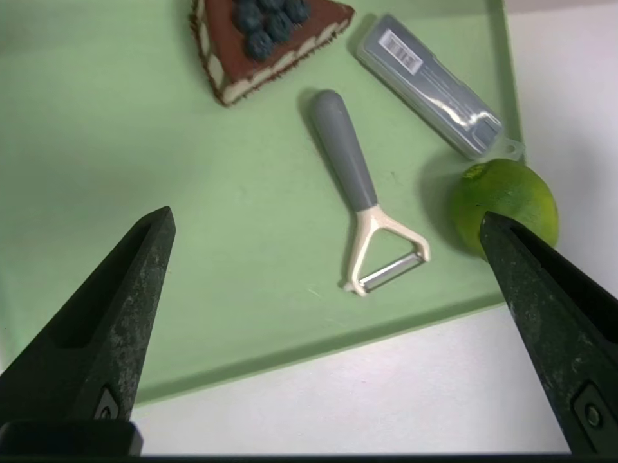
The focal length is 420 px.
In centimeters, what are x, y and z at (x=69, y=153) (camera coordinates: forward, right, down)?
(25.0, -14.8, -4.8)

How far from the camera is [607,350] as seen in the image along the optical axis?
0.241 ft

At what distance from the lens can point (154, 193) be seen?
265 mm

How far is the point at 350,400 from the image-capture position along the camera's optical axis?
30.8cm

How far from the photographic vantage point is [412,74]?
29.7cm

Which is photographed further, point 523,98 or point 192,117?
point 523,98

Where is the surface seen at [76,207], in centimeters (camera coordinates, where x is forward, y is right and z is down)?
(25.2, -14.5, -1.5)

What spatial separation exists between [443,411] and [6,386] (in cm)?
32.9

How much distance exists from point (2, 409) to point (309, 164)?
249mm

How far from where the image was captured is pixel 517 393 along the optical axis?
0.349 meters

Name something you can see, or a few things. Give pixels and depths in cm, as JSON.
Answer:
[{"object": "green tray", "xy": [74, 128], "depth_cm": 25.1}]

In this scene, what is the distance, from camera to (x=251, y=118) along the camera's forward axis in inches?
11.05

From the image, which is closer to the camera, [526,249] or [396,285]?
[526,249]

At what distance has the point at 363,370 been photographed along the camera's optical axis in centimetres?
31.0

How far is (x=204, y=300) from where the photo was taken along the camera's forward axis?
0.903ft

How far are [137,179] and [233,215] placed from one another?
6.5cm

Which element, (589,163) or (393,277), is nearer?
(393,277)

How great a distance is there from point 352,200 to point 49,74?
208 mm
